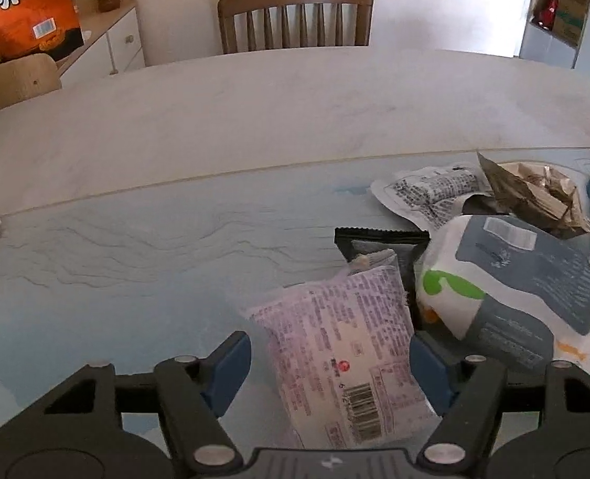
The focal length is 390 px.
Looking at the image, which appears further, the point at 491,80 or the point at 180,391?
the point at 491,80

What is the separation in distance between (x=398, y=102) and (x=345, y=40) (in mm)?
812

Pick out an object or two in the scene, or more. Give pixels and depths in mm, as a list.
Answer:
- small black packet [376,247]: 217 mm
- white printed wrapper [434,195]: 273 mm
- pink snack pack [341,352]: 161 mm
- counter [281,116]: 390 mm

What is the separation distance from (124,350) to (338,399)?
0.133 meters

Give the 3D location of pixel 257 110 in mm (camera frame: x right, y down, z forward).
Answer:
(-41, -136, 402)

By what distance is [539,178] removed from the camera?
23.9cm

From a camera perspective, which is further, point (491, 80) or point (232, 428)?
point (491, 80)

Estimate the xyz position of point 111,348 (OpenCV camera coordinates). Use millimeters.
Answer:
(-110, 64, 212)

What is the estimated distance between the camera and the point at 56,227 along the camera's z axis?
11.38 inches

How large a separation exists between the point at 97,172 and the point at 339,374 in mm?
303

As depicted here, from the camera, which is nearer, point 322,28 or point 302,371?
point 302,371

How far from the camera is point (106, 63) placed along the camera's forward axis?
73.7 centimetres

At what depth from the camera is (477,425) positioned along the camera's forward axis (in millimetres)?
64

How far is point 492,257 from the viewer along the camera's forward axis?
0.626ft

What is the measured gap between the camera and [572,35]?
1923 mm

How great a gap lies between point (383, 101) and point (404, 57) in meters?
0.162

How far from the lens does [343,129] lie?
36.8 centimetres

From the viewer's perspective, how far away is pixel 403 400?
15.0 centimetres
